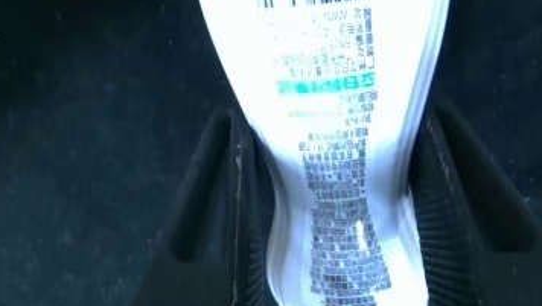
Estimate depth: the spot at pixel x=343, y=253.
[A] 2.0 inches
[B] 4.4 inches
[B]
What is the true 3D distance from the spot at pixel x=483, y=8 to the spot at pixel x=183, y=223?
[A] 5.7 inches
[B] 3.4 inches
[B]
How far does the camera sit from the spot at pixel x=277, y=137?
[A] 3.9 inches
[B] 8.0 inches
[C] 1.9 inches
[D] 0.9 inches
[A]
Need depth of the spot at pixel x=332, y=3 from the camera.
[A] 3.2 inches
[B] 8.7 inches
[C] 5.3 inches
[D] 14.3 inches
[A]
please estimate depth for the spot at pixel x=424, y=89
[A] 5.2 inches
[B] 3.7 inches
[C] 2.6 inches
[B]
Quick one: depth of the spot at pixel x=483, y=8?
[A] 19.2 inches
[B] 2.2 inches
[C] 4.5 inches
[D] 9.3 inches
[C]
